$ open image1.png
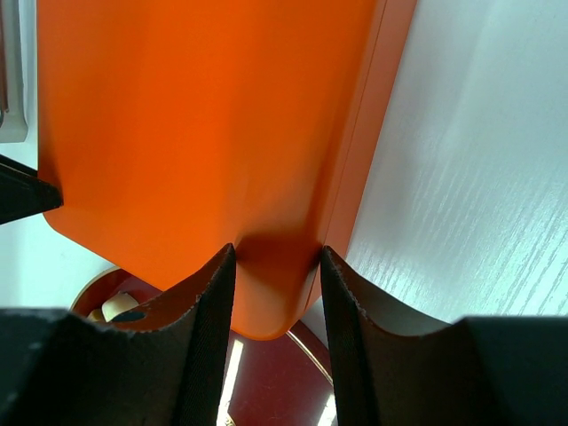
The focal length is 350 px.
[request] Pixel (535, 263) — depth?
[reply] 0.156 meters
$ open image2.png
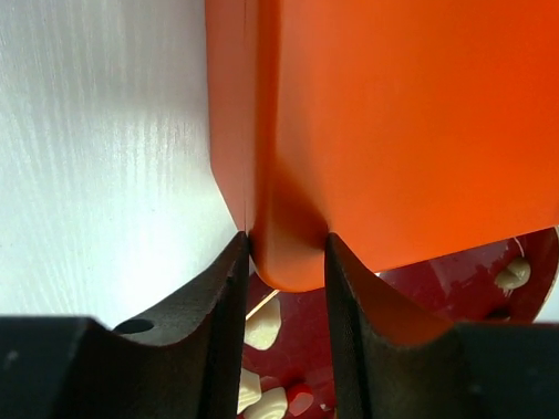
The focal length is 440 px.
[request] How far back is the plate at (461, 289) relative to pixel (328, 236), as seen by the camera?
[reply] 0.193 meters
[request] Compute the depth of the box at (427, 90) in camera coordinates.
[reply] 0.121 meters
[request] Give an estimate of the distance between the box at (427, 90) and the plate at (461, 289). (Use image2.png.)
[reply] 0.254 meters
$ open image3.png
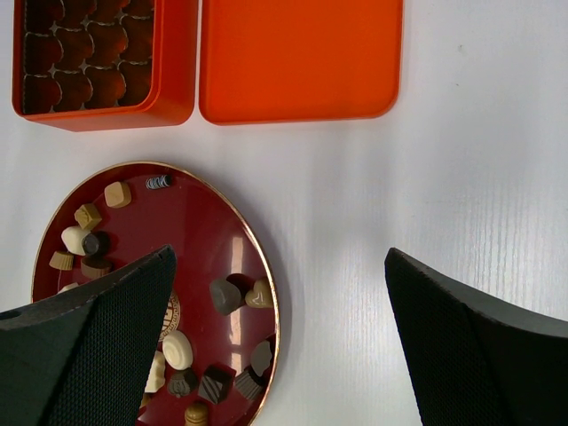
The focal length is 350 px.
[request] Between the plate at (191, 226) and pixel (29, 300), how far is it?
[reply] 0.261 meters
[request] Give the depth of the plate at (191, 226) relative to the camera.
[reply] 0.346 meters
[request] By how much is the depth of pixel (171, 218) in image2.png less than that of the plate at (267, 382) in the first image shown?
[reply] 0.038 meters
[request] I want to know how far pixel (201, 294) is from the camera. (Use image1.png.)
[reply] 0.091 meters
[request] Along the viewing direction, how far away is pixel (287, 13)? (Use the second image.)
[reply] 0.095 meters
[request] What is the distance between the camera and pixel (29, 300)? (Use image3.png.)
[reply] 0.430 meters
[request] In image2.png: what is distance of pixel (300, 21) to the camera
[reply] 0.097 meters
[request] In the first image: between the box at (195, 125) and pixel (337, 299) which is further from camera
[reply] the box at (195, 125)
